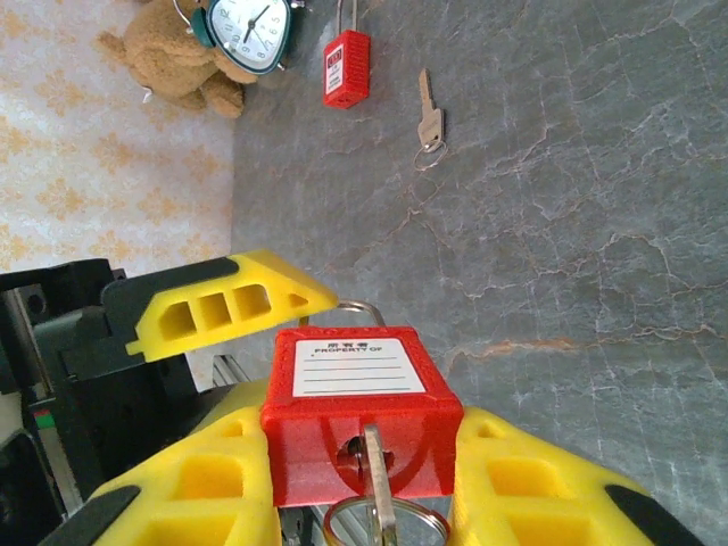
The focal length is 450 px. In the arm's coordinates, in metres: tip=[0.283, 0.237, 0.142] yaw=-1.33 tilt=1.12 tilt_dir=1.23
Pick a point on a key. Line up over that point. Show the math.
Key: at (430, 130)
Spot straight below the gripper: (674, 379)
Gap right in the picture ≈ -0.124 m
Gap up in the picture ≈ 0.129 m
Picture right, in the arm's axes = (cos(yaw), sin(yaw)) = (cos(-1.33), sin(-1.33)) = (0.238, -0.971)
Picture up, in the arm's axes = (-sin(yaw), cos(yaw)) = (0.971, 0.238)
Move = gap right * picture right + gap up * picture up = -0.124 * (0.238, -0.971) + 0.129 * (0.971, 0.238) = (0.096, 0.151) m
New position = tip + move = (0.283, 0.237) + (0.096, 0.151) = (0.379, 0.388) m
Distance to move = sqrt(0.096^2 + 0.151^2) = 0.179 m
Lined up already (within 0.02 m)? 0.179 >= 0.02, so no
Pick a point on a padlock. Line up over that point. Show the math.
Padlock: at (347, 54)
Spot straight below the gripper: (674, 379)
Gap right in the picture ≈ -0.192 m
Gap up in the picture ≈ 0.205 m
Picture right, in the arm's axes = (cos(yaw), sin(yaw)) = (cos(-1.33), sin(-1.33)) = (0.238, -0.971)
Picture up, in the arm's axes = (-sin(yaw), cos(yaw)) = (0.971, 0.238)
Move = gap right * picture right + gap up * picture up = -0.192 * (0.238, -0.971) + 0.205 * (0.971, 0.238) = (0.153, 0.235) m
New position = tip + move = (0.283, 0.237) + (0.153, 0.235) = (0.436, 0.472) m
Distance to move = sqrt(0.153^2 + 0.235^2) = 0.280 m
Lined up already (within 0.02 m)? 0.280 >= 0.02, so no
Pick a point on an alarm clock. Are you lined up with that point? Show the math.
Alarm clock: at (248, 29)
Spot straight below the gripper: (674, 379)
Gap right in the picture ≈ -0.335 m
Gap up in the picture ≈ 0.291 m
Picture right, in the arm's axes = (cos(yaw), sin(yaw)) = (cos(-1.33), sin(-1.33)) = (0.238, -0.971)
Picture up, in the arm's axes = (-sin(yaw), cos(yaw)) = (0.971, 0.238)
Move = gap right * picture right + gap up * picture up = -0.335 * (0.238, -0.971) + 0.291 * (0.971, 0.238) = (0.203, 0.395) m
New position = tip + move = (0.283, 0.237) + (0.203, 0.395) = (0.486, 0.632) m
Distance to move = sqrt(0.203^2 + 0.395^2) = 0.444 m
Lined up (within 0.02 m)? 0.444 >= 0.02, so no
